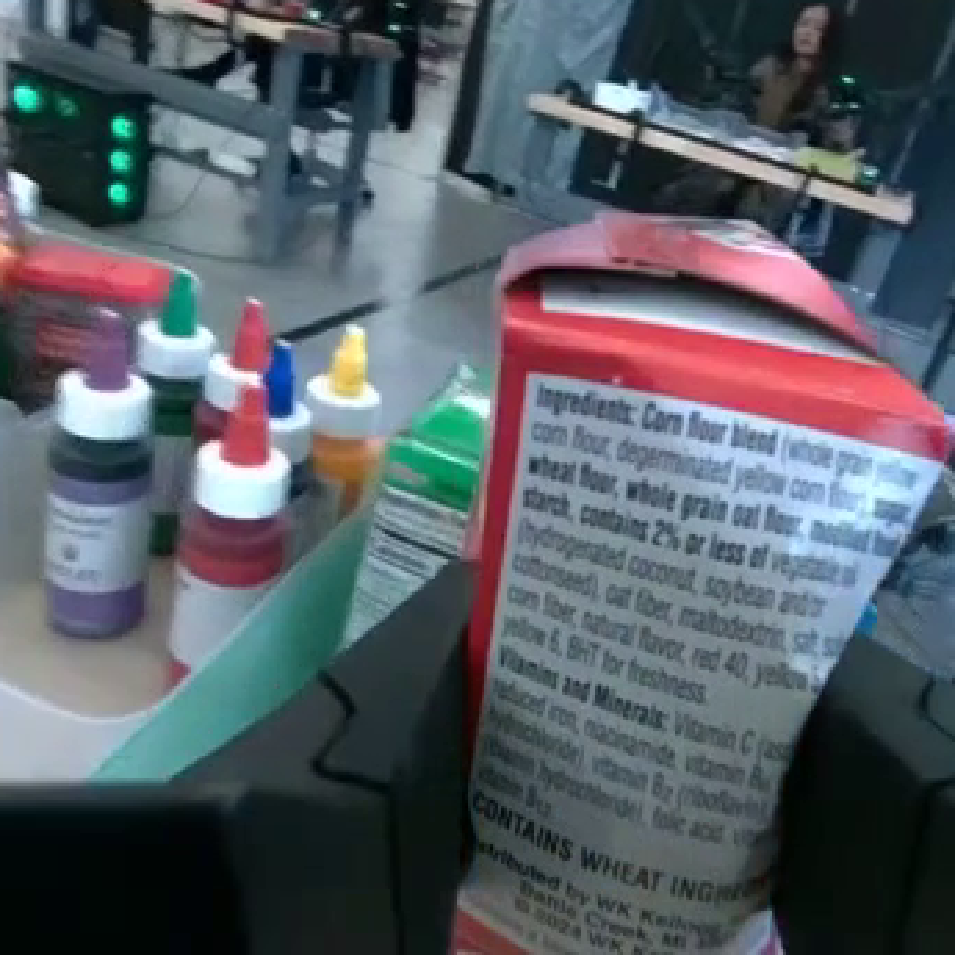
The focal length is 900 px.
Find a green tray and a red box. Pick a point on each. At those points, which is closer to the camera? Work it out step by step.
Green tray: at (267, 662), depth ≈ 27.4 cm
Red box: at (718, 458), depth ≈ 6.9 cm
Compare the depths: 6.9 < 27.4
Closer to the camera: red box
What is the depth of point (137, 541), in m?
0.32
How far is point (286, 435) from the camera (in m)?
0.31
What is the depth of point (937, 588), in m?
1.50
